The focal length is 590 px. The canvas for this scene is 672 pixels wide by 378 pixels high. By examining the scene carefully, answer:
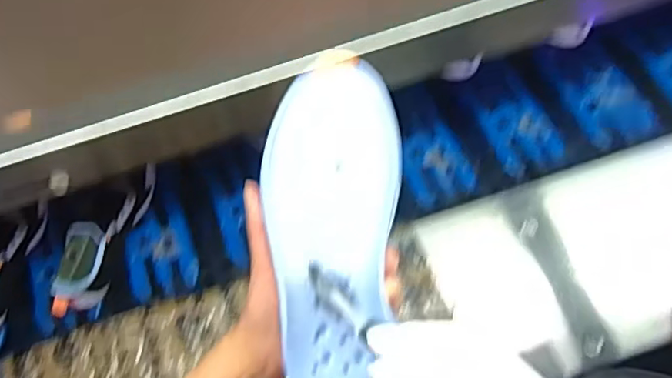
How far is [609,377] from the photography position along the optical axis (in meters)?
0.638

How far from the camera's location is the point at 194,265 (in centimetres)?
82.0

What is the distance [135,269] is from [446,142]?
0.492 metres

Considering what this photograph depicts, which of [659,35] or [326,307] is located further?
[659,35]

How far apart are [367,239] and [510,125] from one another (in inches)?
22.17

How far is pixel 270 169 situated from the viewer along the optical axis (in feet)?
1.370

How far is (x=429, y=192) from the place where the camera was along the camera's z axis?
863 millimetres

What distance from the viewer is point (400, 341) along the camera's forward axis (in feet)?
1.196

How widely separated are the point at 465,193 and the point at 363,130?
495 millimetres

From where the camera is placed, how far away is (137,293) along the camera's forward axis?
0.798 m

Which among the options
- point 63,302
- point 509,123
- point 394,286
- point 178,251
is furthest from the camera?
point 509,123

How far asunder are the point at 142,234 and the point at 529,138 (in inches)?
22.75

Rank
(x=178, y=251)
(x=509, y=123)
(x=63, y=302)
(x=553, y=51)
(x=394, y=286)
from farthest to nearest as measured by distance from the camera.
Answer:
(x=553, y=51), (x=509, y=123), (x=178, y=251), (x=63, y=302), (x=394, y=286)

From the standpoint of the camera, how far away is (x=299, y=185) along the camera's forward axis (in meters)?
0.420

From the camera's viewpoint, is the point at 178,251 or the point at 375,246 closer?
the point at 375,246

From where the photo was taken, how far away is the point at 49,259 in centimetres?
79.1

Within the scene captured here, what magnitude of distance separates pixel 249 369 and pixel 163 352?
1.162 feet

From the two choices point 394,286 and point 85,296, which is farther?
point 85,296

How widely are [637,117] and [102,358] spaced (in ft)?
2.734

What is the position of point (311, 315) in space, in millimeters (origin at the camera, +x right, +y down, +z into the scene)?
(-18, 88, 417)

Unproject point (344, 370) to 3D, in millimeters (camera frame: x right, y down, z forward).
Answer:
(4, 125, 418)

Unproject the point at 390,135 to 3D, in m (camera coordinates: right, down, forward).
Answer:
(0.036, -0.037, 0.413)

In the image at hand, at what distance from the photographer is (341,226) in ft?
1.380
